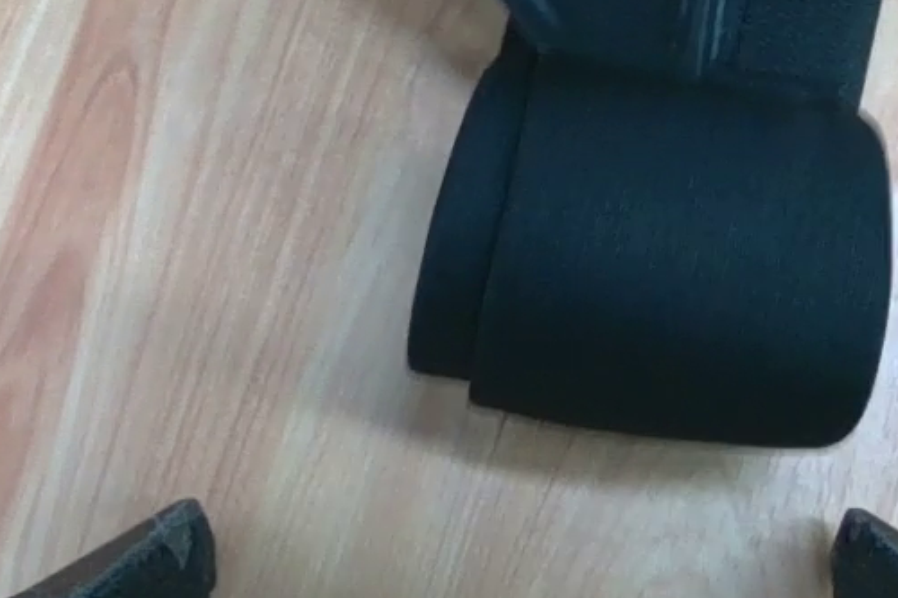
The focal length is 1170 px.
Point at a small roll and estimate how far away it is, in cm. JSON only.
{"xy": [656, 264], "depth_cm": 13.0}
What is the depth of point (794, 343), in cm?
13.1
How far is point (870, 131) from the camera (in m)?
0.14
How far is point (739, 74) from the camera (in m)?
0.14
